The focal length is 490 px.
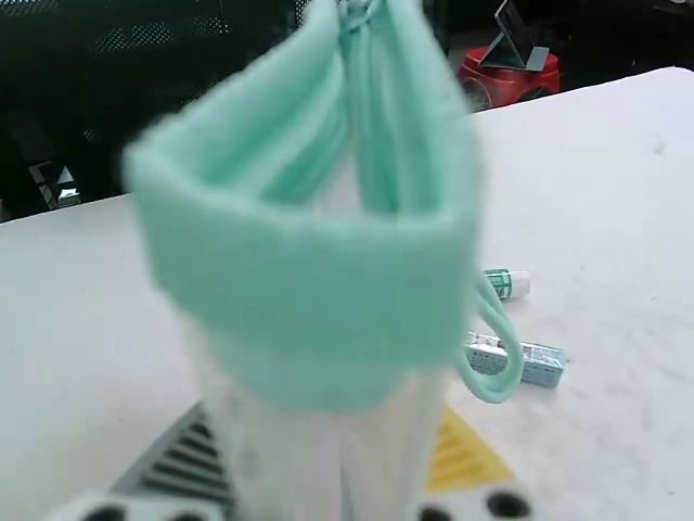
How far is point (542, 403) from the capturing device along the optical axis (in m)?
0.27

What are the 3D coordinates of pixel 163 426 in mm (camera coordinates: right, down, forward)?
(-101, 92, 272)

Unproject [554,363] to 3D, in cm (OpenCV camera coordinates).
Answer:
(11.3, 5.6, 26.7)

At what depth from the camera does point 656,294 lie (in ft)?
1.07

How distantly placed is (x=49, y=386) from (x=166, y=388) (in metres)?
0.07

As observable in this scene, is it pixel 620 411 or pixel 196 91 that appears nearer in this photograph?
pixel 620 411

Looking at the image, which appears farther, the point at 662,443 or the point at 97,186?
the point at 97,186

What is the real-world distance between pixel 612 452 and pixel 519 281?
0.378ft

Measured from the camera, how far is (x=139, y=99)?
0.52m

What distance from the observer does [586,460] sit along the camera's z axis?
24.0 centimetres

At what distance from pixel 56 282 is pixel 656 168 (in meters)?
0.52

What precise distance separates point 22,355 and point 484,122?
0.48m

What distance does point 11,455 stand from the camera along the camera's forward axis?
264mm

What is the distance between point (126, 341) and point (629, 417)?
0.30 metres

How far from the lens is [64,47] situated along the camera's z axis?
450 mm

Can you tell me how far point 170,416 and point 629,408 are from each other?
0.819 ft

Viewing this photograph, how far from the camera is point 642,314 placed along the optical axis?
0.31 metres

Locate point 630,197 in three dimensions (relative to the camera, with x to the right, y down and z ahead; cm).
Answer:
(24.2, -5.3, 41.8)

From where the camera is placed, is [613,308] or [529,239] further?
[529,239]

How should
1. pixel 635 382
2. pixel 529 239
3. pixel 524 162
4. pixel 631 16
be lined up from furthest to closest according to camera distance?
pixel 631 16, pixel 524 162, pixel 529 239, pixel 635 382

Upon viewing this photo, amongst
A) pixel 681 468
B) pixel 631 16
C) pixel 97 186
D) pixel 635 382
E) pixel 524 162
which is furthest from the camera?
pixel 631 16

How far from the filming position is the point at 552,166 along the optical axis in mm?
467

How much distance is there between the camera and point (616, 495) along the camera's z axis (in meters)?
0.23
